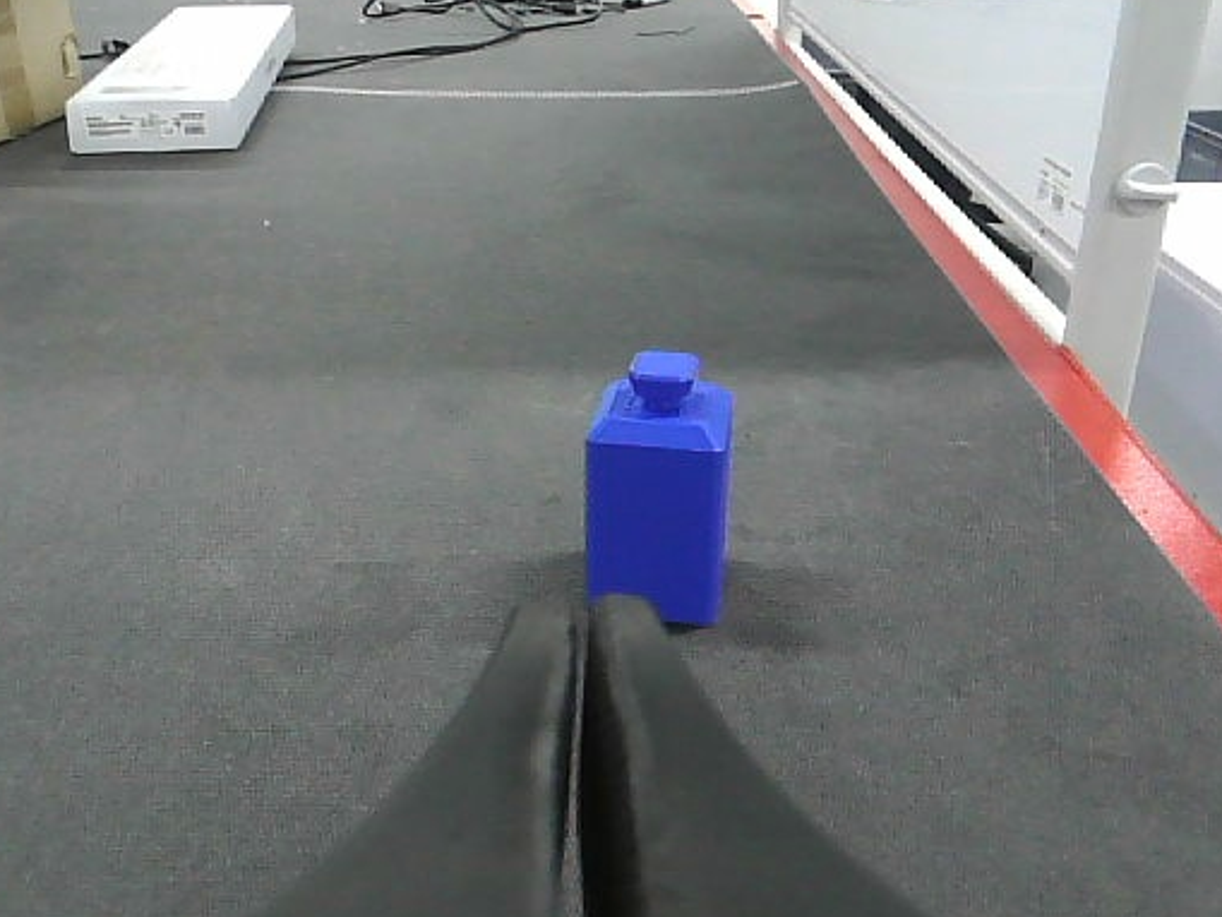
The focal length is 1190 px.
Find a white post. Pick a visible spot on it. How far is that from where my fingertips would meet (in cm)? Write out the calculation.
Where the fingertips would meet: at (581, 687), depth ≈ 12.0 cm
White post: at (1124, 94), depth ≈ 57.0 cm
Forward = object depth − fingertip depth = 57.0 − 12.0 = 45.0 cm
Right of the fingertips ≈ 25.8 cm
Down from the fingertips ≈ -17.0 cm
Straight-line distance = √(forward² + right² + down²) = √(45.0² + 25.8² + (-17.0)²) = 54.6 cm
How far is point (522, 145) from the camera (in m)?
1.065
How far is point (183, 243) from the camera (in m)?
0.809
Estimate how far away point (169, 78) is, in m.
1.099
